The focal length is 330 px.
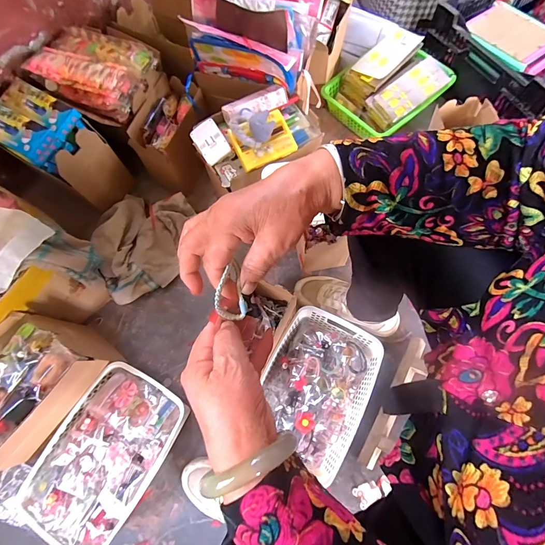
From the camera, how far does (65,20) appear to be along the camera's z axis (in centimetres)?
82.6

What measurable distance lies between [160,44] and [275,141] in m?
0.442

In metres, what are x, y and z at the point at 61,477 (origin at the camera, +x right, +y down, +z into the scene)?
(-0.378, 0.370, 0.590)

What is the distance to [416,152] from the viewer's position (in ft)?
0.862

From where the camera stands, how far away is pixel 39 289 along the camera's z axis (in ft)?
1.949

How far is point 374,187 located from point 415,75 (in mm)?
813

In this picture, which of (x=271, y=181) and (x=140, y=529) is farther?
(x=140, y=529)

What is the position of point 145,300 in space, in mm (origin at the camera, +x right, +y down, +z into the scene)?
(-306, 68, 791)

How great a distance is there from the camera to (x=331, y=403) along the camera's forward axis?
0.639m

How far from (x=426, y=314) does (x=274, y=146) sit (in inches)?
17.05

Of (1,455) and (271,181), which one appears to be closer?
(271,181)

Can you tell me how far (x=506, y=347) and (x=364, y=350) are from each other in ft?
1.593

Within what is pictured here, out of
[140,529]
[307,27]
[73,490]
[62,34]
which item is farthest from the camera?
[62,34]

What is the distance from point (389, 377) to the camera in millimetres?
708

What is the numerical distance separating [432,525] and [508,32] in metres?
1.166

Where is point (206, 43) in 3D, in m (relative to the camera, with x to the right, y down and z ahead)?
(-0.130, -0.455, 0.656)

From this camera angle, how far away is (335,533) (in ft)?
0.689

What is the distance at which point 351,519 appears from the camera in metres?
0.232

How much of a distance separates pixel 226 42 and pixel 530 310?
2.267 ft

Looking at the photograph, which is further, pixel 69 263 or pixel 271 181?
pixel 69 263

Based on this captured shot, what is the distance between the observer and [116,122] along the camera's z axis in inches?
29.73

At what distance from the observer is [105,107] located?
72.8 cm

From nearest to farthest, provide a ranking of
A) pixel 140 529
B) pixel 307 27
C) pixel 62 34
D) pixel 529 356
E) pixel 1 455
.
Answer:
pixel 529 356 < pixel 1 455 < pixel 140 529 < pixel 307 27 < pixel 62 34
